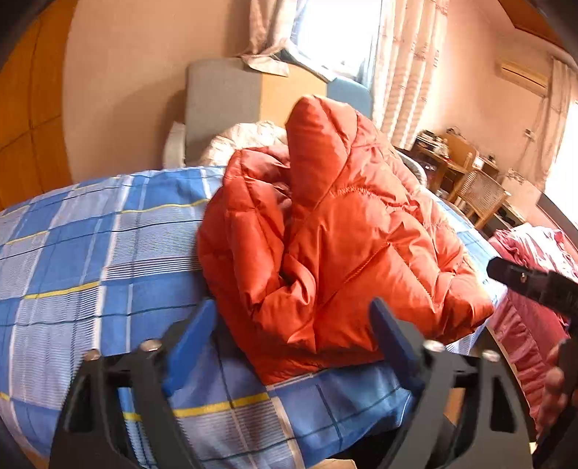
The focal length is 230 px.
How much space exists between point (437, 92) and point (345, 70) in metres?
1.099

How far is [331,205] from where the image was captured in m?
0.162

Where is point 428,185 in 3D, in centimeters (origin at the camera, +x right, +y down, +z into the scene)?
(123.4, -44.3, 168.8)

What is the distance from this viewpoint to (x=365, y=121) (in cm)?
22.4

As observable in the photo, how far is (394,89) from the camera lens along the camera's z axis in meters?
1.242

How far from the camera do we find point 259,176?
221 mm

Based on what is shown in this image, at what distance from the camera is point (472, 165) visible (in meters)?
1.554

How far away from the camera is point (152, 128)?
109.0cm

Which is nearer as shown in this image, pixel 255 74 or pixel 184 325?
pixel 184 325

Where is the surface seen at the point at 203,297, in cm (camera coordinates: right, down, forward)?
(-9.2, 6.7, 22.3)

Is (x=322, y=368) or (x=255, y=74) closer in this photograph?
(x=322, y=368)

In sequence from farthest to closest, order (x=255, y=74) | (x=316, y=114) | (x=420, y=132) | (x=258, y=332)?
(x=420, y=132) → (x=255, y=74) → (x=316, y=114) → (x=258, y=332)

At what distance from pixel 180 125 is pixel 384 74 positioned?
1.308m

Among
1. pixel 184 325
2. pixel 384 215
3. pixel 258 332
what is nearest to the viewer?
pixel 184 325

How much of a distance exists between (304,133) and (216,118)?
0.959m

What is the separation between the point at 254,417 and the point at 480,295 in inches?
8.77

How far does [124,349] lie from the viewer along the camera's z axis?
15.2cm

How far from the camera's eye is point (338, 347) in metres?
0.141

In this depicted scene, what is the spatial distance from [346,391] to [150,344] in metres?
0.178

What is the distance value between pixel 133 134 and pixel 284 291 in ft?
4.894

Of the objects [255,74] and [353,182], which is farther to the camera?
[255,74]

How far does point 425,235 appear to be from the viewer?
0.542 ft

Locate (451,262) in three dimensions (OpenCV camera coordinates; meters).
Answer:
(0.153, 0.025, 0.170)
